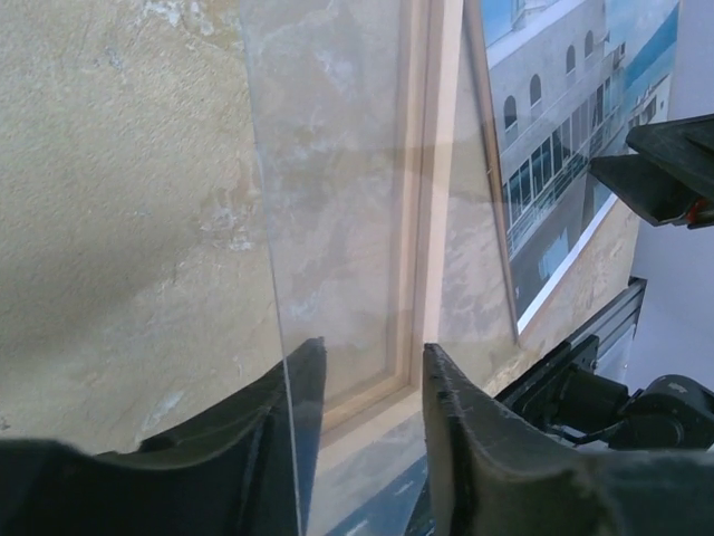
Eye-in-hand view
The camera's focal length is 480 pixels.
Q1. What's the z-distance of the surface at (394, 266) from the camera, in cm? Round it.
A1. 25 centimetres

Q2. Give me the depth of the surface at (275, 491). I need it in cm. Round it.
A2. 9 centimetres

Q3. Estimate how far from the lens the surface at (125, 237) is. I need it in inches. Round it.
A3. 6 inches

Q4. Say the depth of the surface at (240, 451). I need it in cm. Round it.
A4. 7 centimetres

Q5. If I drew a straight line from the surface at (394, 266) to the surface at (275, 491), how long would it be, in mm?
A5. 173 millimetres

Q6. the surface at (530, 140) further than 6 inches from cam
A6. yes

